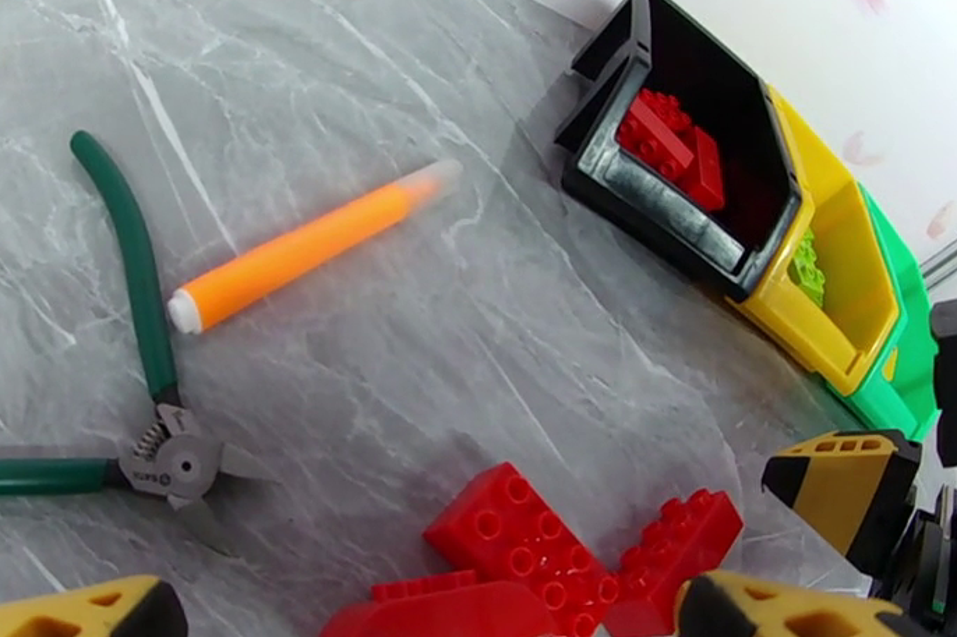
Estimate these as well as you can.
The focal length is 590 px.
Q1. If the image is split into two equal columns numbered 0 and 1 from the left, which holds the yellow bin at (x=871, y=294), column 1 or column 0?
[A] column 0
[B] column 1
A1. [B]

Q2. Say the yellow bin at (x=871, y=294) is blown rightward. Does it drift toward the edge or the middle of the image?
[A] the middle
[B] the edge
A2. [B]

